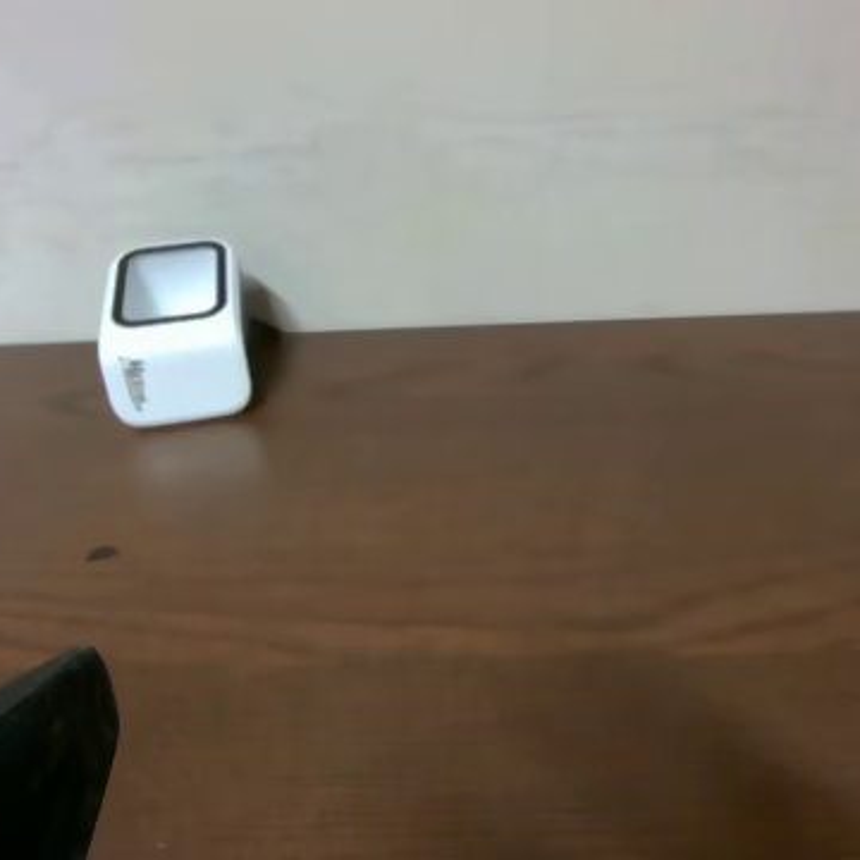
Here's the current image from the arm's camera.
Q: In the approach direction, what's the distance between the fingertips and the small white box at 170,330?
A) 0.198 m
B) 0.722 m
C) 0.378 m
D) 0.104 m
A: C
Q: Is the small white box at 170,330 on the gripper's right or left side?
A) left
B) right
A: A
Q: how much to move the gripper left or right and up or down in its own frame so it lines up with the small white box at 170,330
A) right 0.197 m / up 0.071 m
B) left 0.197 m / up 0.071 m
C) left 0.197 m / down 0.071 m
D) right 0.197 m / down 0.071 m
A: C
